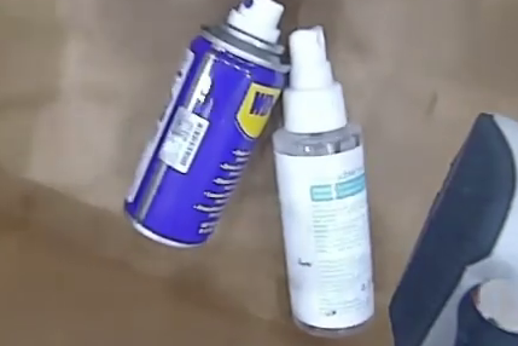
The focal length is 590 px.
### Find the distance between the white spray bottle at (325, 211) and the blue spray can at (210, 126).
0.062 m

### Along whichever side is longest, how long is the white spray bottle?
0.136 m

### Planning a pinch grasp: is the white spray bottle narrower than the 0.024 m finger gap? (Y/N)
N

